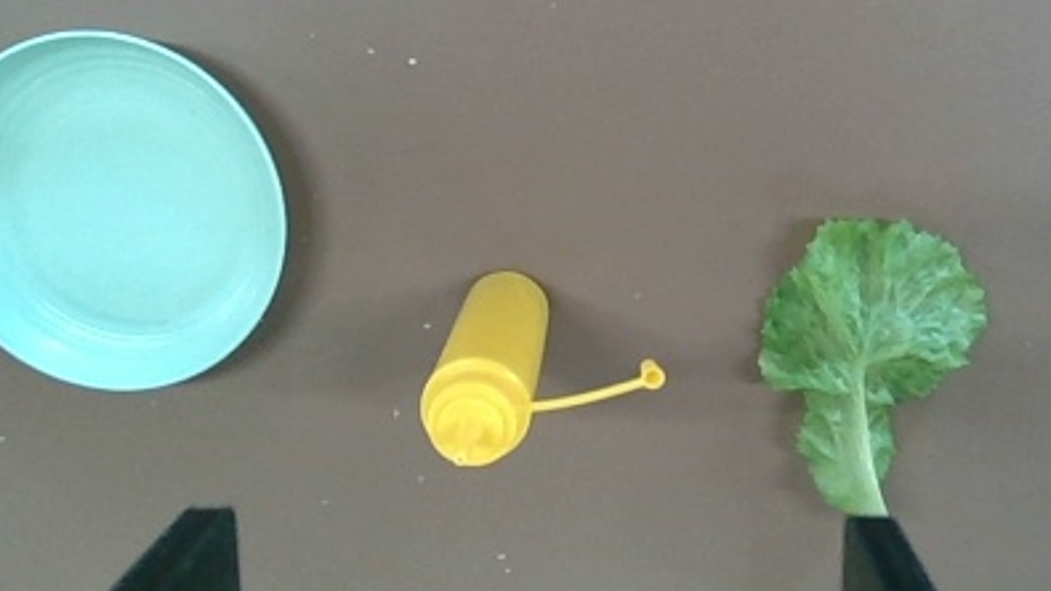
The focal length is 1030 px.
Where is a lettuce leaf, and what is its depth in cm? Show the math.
Location: (874, 318)
Edge pixels: (800, 452), (920, 232)
Apparent size = √((920 - 800)² + (452 - 232)²) = 251 px
Actual size ≈ 13.8 cm
Distance from the camera = focal length · actual size / apparent size = 1030 · 13.8 / 251 = 56.6 cm
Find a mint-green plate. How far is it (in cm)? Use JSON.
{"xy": [107, 211], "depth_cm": 57.0}
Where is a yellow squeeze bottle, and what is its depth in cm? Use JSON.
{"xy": [480, 397], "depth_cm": 42.5}
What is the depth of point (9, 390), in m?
0.60
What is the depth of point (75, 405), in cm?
59.8
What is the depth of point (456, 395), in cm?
42.5
